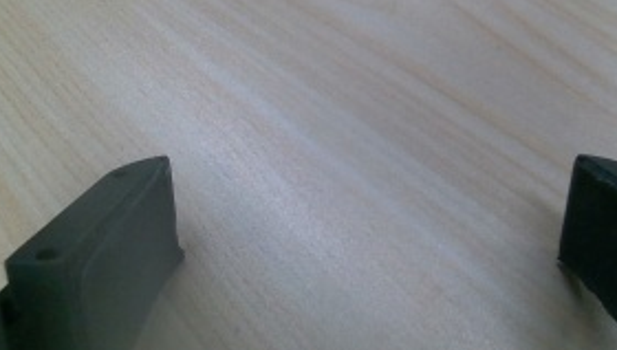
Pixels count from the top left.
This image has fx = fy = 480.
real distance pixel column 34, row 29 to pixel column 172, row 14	51 mm
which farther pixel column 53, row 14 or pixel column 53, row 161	pixel column 53, row 14
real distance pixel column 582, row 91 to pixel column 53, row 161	165 mm
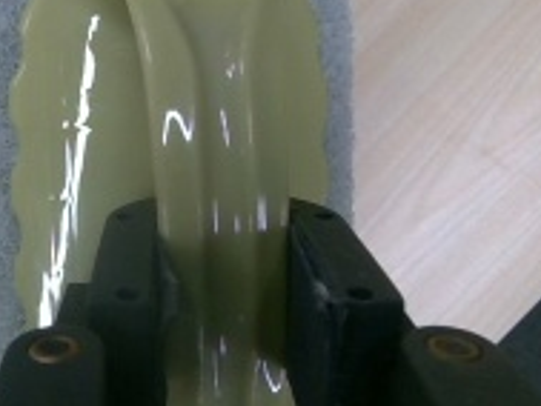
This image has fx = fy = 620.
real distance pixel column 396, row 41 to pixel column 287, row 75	167 mm
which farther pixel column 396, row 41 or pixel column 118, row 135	pixel column 396, row 41
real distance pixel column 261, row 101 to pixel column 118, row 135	24 mm
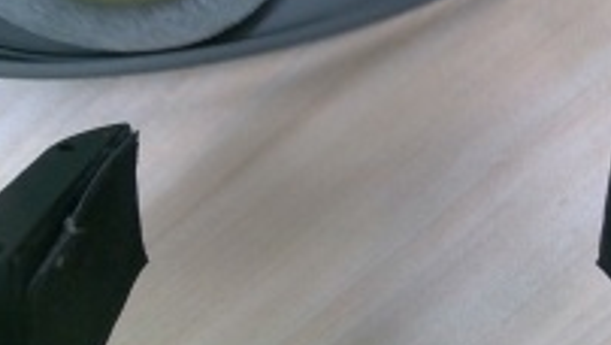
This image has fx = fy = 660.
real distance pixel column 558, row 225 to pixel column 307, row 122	81 mm
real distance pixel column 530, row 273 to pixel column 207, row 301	94 mm
